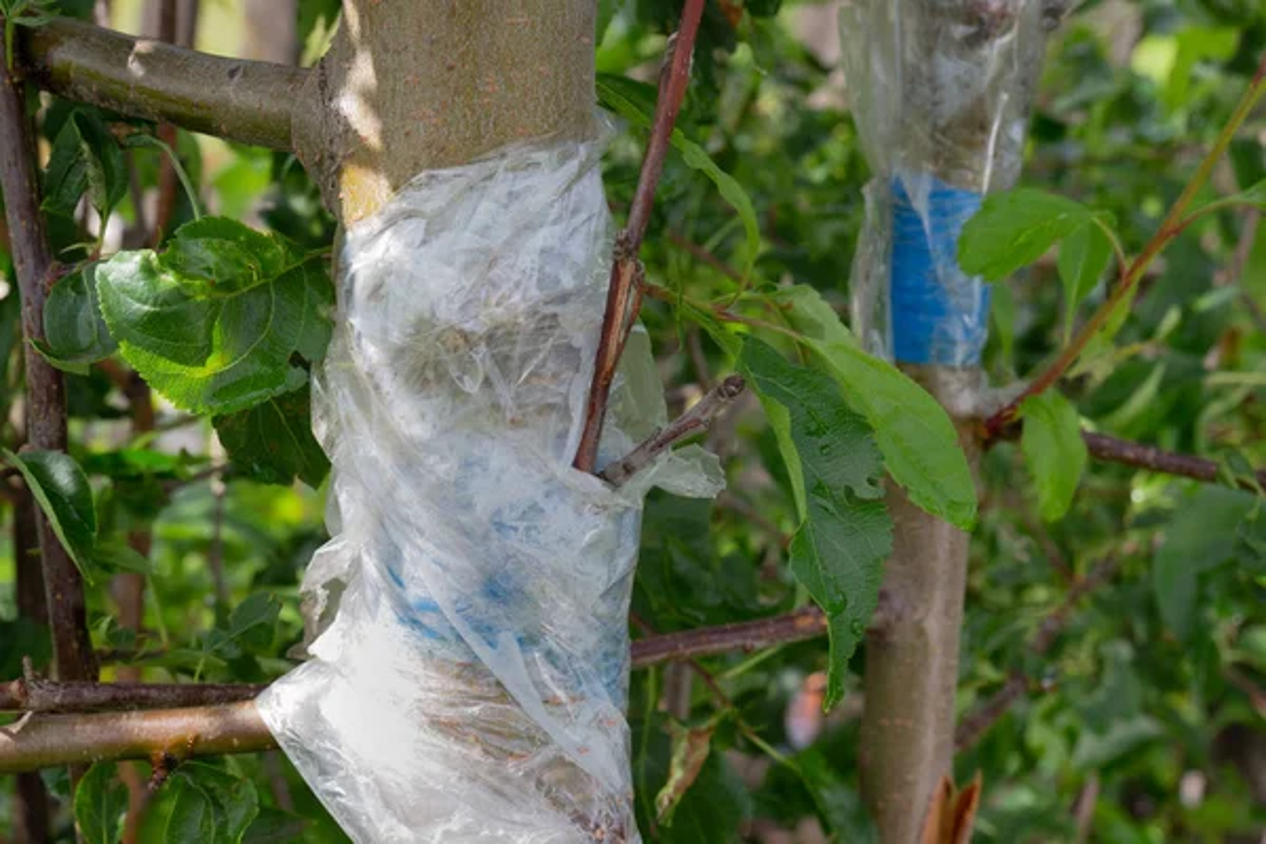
From the camera's viewpoint, the closer of the blue tape at (935, 277) and the green leaf at (828, 494) is the green leaf.
The estimated distance from the tree branch at (163, 81) to the blue tape at (935, 277) is 20.3 cm.
From where the picture was taken, the tree branch at (163, 81) is about 48.2 cm away.
The distance of the green leaf at (828, 494) from the spot at pixel (944, 615) is about 12.3 cm.
